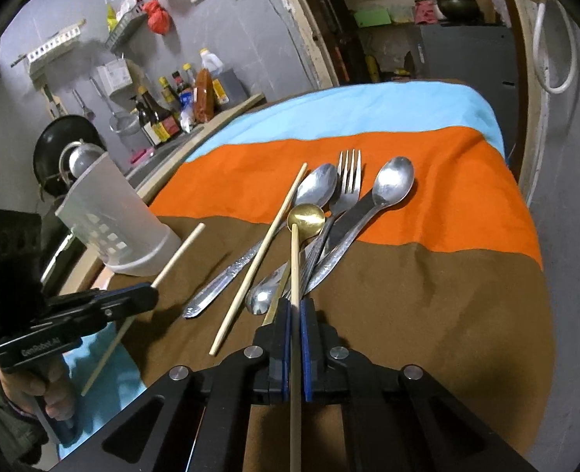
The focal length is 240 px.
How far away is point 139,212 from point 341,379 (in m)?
0.228

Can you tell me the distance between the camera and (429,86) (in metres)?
0.257

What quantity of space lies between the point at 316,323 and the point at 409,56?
5.456 feet

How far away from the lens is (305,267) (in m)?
0.153

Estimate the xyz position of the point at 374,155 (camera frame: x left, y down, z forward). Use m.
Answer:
(-0.083, -0.080, 0.217)

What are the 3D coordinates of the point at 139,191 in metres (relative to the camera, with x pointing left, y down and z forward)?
(0.360, -0.109, 0.487)

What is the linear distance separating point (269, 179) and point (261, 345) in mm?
199

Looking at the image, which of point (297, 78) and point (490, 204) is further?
point (297, 78)

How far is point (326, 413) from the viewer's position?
8.9 centimetres

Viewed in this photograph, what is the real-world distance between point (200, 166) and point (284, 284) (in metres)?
0.299

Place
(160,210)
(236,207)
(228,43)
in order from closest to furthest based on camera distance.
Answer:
1. (236,207)
2. (160,210)
3. (228,43)

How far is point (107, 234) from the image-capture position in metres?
0.194

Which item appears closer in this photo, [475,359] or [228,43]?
[475,359]

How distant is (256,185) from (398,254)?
0.557 feet

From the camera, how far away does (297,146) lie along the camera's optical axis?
0.289m

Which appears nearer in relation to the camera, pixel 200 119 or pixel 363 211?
pixel 363 211

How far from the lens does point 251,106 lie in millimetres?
707

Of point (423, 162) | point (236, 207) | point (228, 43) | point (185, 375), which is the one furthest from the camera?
point (228, 43)

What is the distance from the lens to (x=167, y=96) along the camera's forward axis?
2.476ft

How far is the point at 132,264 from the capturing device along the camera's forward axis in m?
0.223

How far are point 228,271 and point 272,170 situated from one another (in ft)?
0.449

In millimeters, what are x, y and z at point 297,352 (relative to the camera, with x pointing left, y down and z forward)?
(-3, 54, 102)

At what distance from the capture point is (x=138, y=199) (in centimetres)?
21.0
